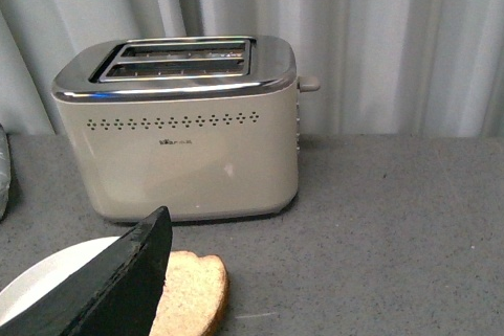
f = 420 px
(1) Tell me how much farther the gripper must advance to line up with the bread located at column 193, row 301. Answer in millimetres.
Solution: 161 millimetres
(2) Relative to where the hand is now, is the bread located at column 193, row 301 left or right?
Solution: left
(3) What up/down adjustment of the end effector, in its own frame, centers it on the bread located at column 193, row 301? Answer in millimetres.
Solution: 247 millimetres down
